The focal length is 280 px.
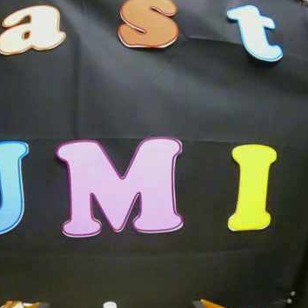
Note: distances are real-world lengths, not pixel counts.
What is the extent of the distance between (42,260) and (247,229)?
25.32 inches

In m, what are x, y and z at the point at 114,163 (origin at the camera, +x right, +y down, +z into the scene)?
(-0.110, 0.028, 0.789)

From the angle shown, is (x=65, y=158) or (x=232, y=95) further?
(x=232, y=95)

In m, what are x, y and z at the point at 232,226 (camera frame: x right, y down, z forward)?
(0.246, 0.246, 0.824)

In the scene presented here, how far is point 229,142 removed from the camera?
32.93 inches

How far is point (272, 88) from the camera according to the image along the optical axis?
0.869 metres

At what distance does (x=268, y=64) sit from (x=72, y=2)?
0.683 m

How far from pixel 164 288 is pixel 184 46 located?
86.3 centimetres

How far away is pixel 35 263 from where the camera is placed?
0.741 meters

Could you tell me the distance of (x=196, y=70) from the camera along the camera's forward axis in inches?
33.06

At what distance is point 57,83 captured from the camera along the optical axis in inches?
30.82

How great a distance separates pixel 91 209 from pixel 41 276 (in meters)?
0.295

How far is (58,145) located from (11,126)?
161 millimetres

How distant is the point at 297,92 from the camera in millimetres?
882

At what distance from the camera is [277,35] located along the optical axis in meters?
0.891

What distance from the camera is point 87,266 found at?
76.0 cm

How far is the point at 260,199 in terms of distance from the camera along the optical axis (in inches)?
33.13

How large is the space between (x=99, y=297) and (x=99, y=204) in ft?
1.129

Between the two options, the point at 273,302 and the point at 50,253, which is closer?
the point at 50,253

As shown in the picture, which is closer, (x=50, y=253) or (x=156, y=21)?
(x=50, y=253)

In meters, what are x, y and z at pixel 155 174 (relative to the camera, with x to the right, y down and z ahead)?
(0.004, 0.065, 0.799)
